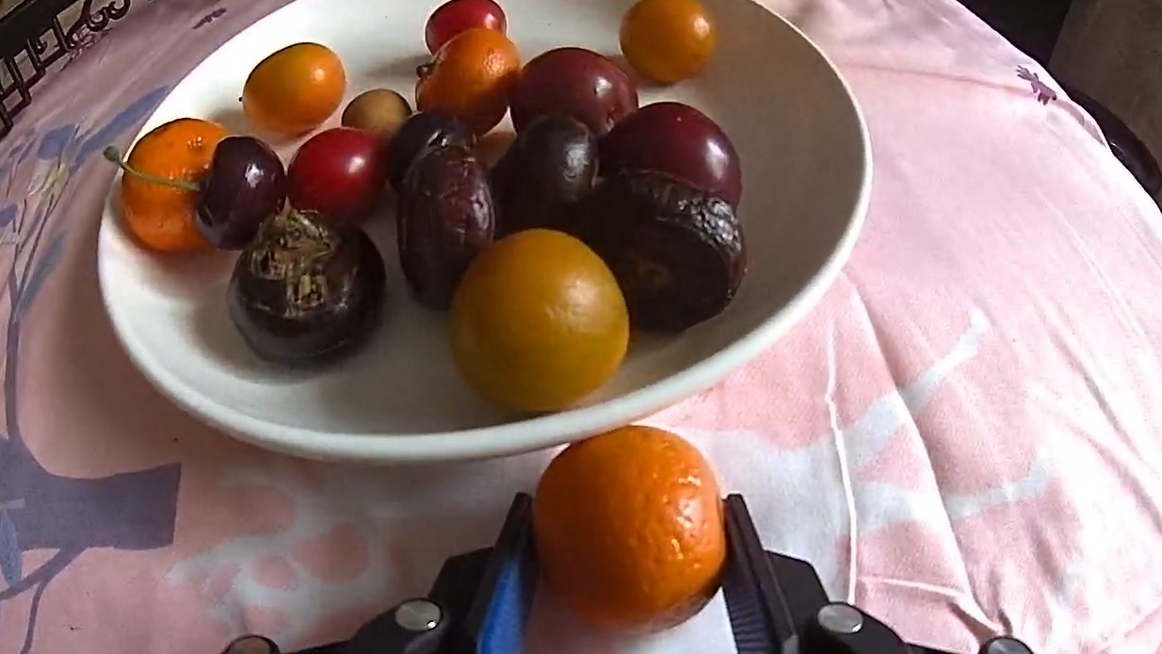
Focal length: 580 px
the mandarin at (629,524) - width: 3.4 cm
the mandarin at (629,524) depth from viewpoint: 9.3 cm
